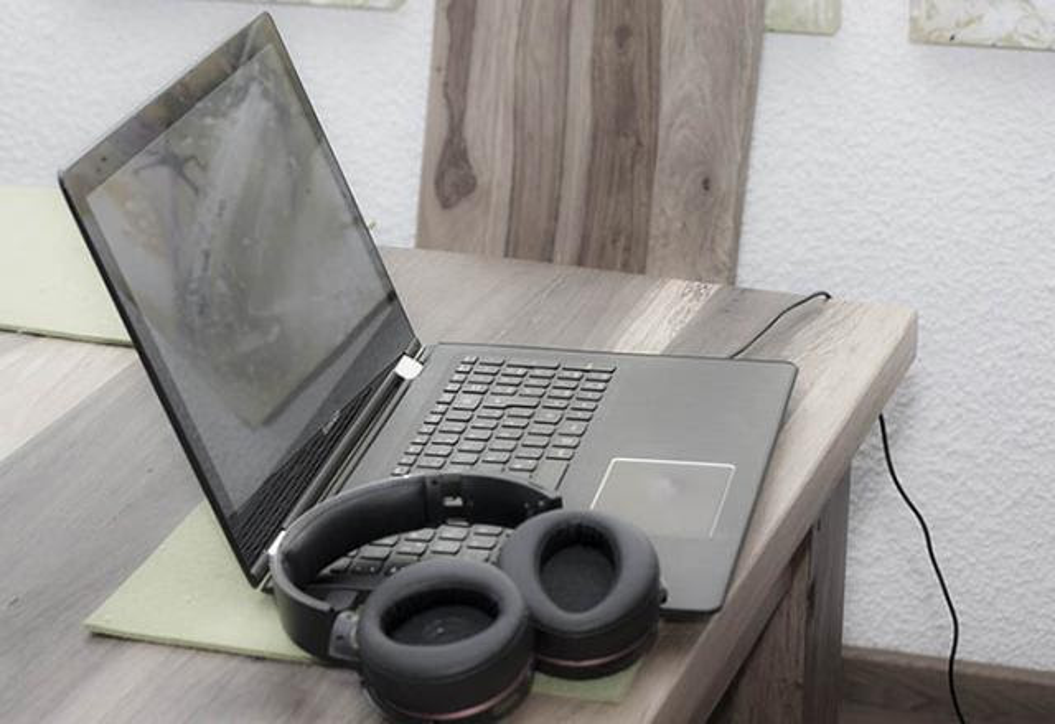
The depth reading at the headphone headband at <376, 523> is 1.41 m.
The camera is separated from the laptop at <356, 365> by 1.59 m.
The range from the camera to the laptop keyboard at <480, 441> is 1.54 m.
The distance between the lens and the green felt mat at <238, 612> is 1.40 m.
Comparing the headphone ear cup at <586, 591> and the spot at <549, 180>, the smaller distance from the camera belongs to the headphone ear cup at <586, 591>.
